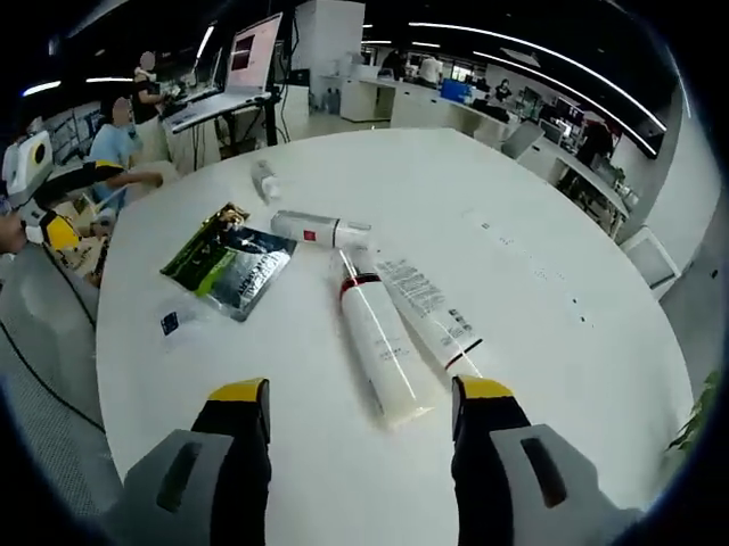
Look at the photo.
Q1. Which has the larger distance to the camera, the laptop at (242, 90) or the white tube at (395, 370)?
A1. The laptop is the more distant one.

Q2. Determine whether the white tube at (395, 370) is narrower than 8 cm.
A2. Yes

